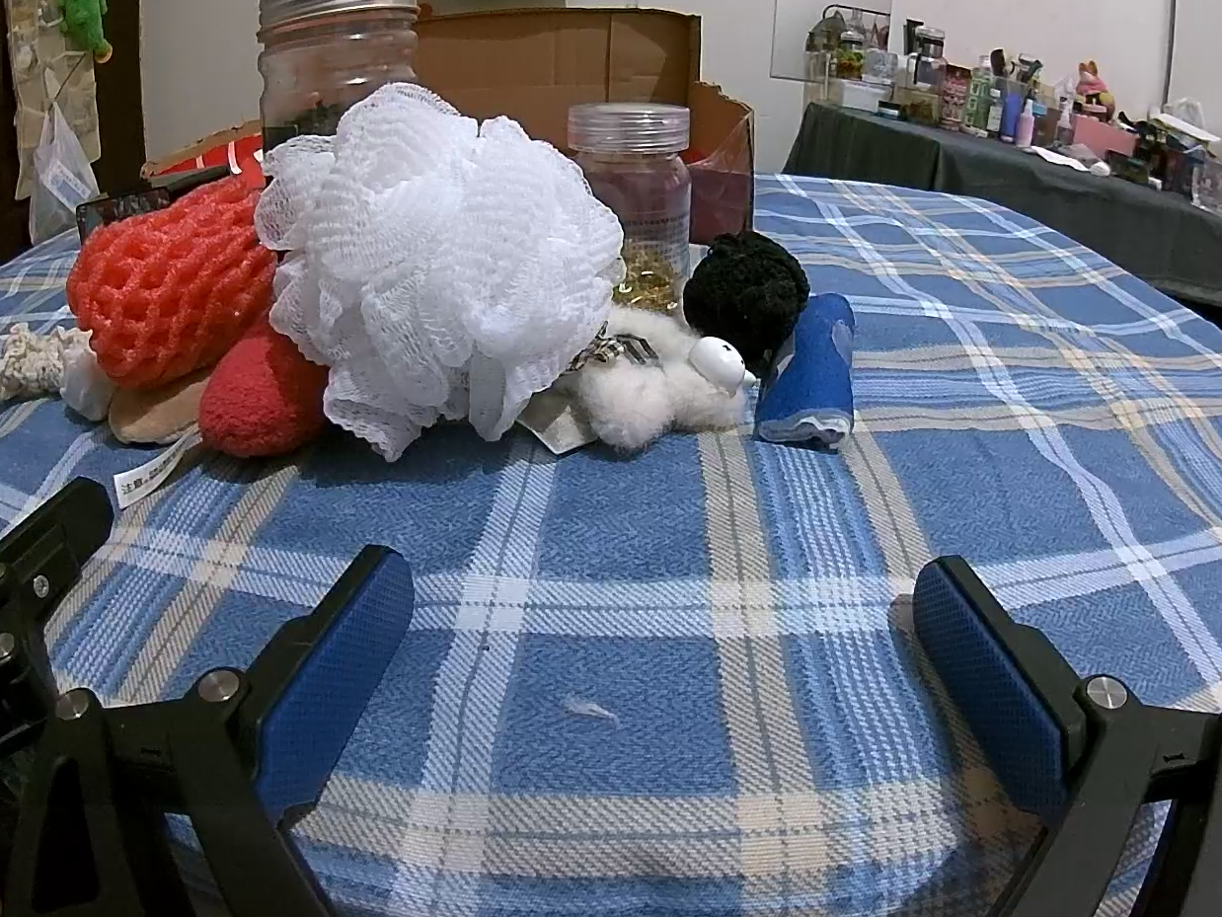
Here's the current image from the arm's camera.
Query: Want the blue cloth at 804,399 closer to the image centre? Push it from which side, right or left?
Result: right
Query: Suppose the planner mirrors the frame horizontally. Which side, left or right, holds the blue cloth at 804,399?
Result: left
